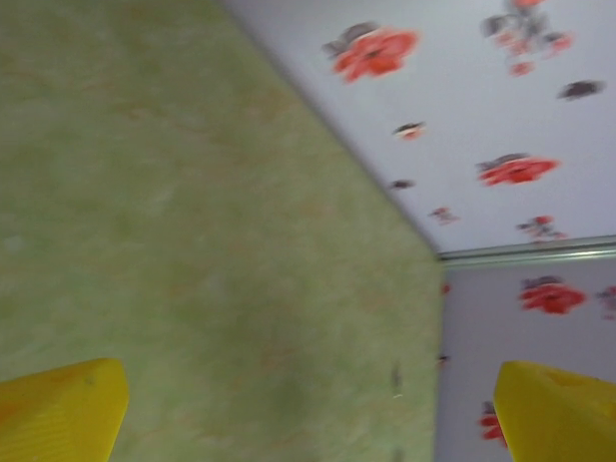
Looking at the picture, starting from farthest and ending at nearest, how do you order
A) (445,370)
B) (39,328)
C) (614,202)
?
(445,370), (614,202), (39,328)

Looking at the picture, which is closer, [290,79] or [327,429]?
[327,429]

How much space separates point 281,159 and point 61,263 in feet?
0.97

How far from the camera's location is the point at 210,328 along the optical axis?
0.40 metres

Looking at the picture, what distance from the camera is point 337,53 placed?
0.53 m

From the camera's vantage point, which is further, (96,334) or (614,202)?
(614,202)

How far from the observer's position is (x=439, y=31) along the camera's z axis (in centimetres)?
48.0

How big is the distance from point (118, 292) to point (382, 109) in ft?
1.50

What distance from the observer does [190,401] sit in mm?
366

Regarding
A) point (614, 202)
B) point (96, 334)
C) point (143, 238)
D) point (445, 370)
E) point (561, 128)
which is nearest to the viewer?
point (96, 334)

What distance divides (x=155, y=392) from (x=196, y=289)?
0.323 feet

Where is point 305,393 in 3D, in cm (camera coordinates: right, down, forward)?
(-0.4, 20.6, 49.5)

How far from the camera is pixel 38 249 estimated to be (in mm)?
284

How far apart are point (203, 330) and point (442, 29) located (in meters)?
0.45

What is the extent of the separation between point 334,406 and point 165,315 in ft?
0.98

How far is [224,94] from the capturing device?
0.45m

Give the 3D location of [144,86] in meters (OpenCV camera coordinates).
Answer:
(-0.156, -0.138, 0.371)

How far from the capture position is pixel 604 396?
7.1cm

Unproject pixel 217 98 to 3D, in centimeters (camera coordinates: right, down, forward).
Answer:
(-10.3, -15.0, 44.3)

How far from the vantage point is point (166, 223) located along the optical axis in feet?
1.22

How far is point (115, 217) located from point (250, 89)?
245mm

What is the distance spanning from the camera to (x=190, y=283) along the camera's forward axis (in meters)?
0.38
